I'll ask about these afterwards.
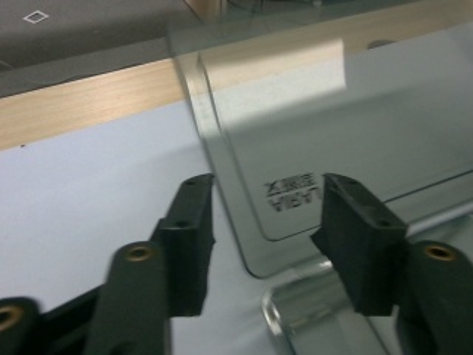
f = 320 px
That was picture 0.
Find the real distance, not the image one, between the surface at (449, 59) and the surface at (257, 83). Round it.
19 cm
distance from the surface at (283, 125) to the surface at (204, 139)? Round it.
6 cm
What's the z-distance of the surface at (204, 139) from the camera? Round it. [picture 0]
23 cm
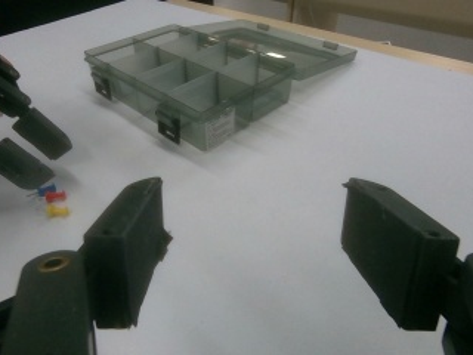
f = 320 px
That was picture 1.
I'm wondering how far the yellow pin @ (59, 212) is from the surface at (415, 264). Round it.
24 cm
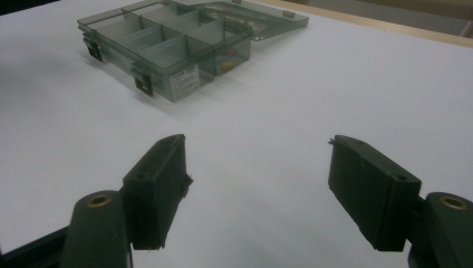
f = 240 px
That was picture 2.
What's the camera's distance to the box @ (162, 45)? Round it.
27 cm
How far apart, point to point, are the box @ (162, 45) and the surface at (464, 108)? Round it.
32 cm
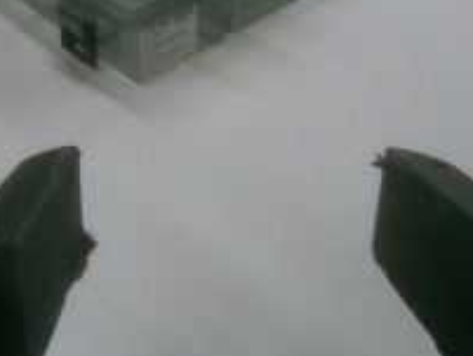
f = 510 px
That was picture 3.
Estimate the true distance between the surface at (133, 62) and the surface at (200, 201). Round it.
8 cm
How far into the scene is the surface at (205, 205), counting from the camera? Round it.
21 cm
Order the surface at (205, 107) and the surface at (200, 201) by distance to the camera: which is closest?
the surface at (200, 201)
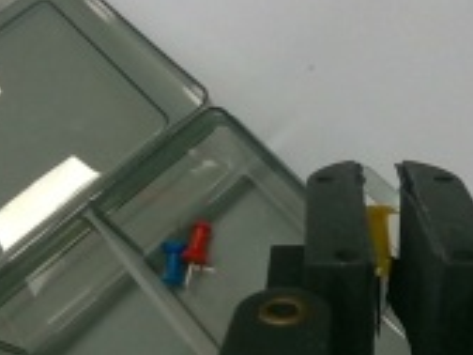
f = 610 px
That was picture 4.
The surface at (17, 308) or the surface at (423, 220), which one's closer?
the surface at (423, 220)
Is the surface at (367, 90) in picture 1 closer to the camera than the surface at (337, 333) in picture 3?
no
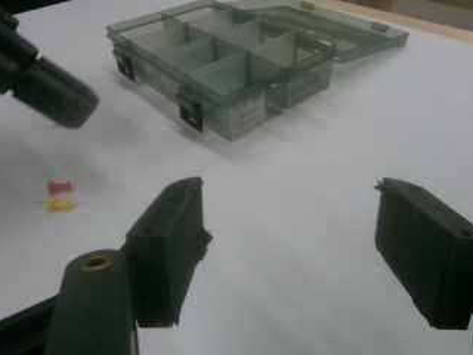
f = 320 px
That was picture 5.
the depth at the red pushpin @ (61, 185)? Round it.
24 cm
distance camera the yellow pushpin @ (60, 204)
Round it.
22 cm
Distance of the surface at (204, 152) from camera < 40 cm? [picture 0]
yes
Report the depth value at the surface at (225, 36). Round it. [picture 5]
32 cm
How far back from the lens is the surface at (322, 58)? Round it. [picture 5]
27 cm
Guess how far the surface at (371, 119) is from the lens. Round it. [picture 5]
27 cm
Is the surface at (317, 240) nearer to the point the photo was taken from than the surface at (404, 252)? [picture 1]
no
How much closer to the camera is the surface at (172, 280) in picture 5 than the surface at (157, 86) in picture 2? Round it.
18 cm
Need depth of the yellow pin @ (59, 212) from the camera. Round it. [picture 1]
23 cm
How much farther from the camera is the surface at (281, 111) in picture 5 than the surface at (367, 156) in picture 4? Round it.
6 cm
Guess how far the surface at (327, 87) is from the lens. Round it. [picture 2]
27 cm
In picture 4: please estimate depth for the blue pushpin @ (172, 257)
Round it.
21 cm
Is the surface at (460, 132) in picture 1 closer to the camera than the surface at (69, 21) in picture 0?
yes
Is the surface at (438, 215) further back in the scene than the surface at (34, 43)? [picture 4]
no
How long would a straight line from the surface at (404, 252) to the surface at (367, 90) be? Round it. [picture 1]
33 cm
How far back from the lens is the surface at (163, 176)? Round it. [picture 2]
7 cm
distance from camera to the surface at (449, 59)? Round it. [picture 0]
30 cm
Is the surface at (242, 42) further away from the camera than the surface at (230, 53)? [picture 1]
yes
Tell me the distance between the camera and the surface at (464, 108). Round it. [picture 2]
24 cm
